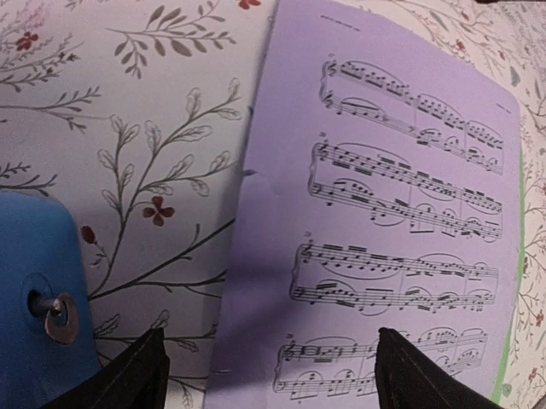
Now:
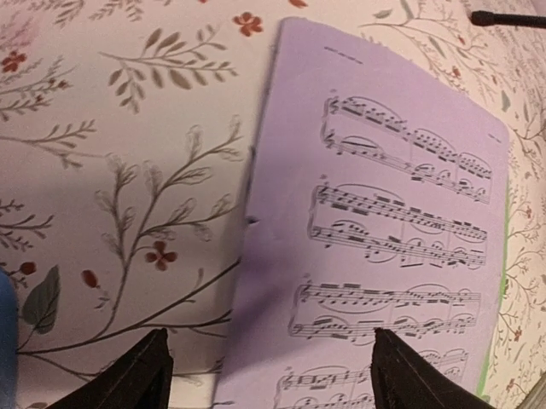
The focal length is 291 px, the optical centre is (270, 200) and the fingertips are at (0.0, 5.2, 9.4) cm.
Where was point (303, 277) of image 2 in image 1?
[304, 235]
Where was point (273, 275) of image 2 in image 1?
[272, 232]
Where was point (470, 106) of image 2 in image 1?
[476, 75]
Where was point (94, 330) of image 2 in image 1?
[89, 287]
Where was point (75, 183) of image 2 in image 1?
[79, 144]
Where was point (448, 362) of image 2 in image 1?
[465, 342]
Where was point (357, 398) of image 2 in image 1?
[367, 376]
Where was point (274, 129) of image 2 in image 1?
[271, 88]
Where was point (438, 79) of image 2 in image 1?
[441, 49]
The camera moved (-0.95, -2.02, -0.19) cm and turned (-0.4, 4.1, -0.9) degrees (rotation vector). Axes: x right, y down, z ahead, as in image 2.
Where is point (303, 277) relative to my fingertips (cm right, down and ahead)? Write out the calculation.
In image 1: (304, 235)
Lens distortion: small
With the camera's turn undone = (304, 235) rotated by (0.4, -4.1, 0.9) degrees = (282, 233)
Parallax in y = 233 - 277 = -44 px
Pixels from centre = 233 - 200 = 33 px
Depth = (focal length * move down - pixels from centre * move ahead) / parallax = (291 * (-2.02) - 33 * (-0.19)) / (-44) = (-587.82 - (-6.27)) / (-44) = -581.55 / (-44) = 13.2 cm
Right of the camera = (x - centre x) * depth / focal length = (303 - 270) * 13.2 / 291 = 1.5 cm
Down from the camera = (y - centre y) * depth / focal length = (277 - 200) * 13.2 / 291 = 3.5 cm
Offset = (right, down, depth) - fingertips = (1.5, 3.5, 13.2) - (0.0, 5.2, 9.4) = (1.5, -1.7, 3.8) cm
If I closed now, would that point be between the fingertips? no
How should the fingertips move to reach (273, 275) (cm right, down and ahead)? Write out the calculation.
In image 1: (272, 232)
Lens distortion: small
With the camera's turn undone = (272, 232) rotated by (0.4, -4.1, 0.9) degrees = (251, 230)
Parallax in y = 230 - 275 = -45 px
Pixels from centre = 230 - 200 = 30 px
Depth = (focal length * move down - pixels from centre * move ahead) / parallax = (291 * (-2.02) - 30 * (-0.19)) / (-45) = (-587.82 - (-5.7)) / (-45) = -582.12 / (-45) = 12.9 cm
Right of the camera = (x - centre x) * depth / focal length = (273 - 270) * 12.9 / 291 = 0.1 cm
Down from the camera = (y - centre y) * depth / focal length = (275 - 200) * 12.9 / 291 = 3.3 cm
Offset = (right, down, depth) - fingertips = (0.1, 3.3, 12.9) - (0.0, 5.2, 9.4) = (0.1, -1.9, 3.5) cm
If I closed now, would that point be between the fingertips? no
